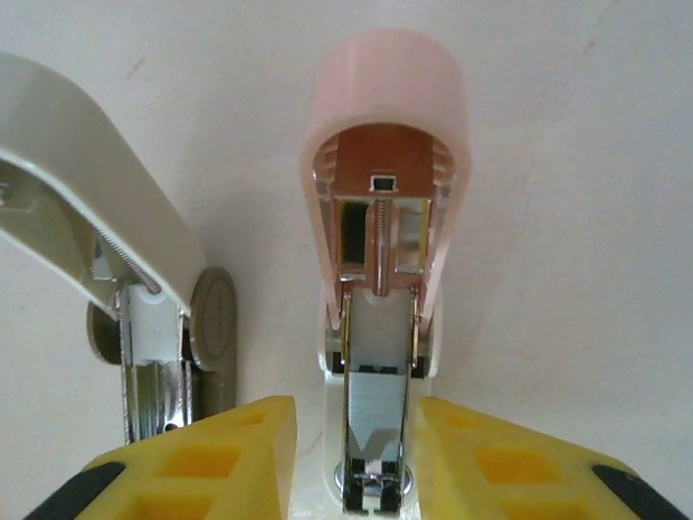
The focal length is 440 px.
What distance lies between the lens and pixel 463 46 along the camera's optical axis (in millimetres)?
116

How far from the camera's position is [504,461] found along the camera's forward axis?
0.071 meters

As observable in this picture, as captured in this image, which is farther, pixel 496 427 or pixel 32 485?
pixel 32 485

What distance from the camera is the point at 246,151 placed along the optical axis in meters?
0.122

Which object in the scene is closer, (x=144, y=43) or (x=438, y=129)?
(x=438, y=129)

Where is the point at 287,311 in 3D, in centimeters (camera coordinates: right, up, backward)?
(-1.6, -1.4, -12.2)

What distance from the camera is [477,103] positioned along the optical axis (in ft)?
0.381

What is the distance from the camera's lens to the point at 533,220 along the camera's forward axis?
11.6 centimetres

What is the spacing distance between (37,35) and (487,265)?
0.144 meters

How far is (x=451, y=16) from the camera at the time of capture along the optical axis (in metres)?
0.116

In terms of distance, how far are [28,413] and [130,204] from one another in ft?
0.320

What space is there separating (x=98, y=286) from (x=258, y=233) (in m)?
0.042

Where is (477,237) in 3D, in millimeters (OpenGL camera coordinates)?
(35, 6, -117)

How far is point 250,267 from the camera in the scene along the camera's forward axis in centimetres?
12.3

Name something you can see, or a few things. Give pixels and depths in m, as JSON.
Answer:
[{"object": "table", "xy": [575, 216], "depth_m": 0.115}, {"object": "stapler", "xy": [385, 93], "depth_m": 0.049}]

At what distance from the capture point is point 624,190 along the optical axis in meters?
0.113

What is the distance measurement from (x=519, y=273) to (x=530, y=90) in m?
0.048

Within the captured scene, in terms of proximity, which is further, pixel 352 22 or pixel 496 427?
pixel 352 22
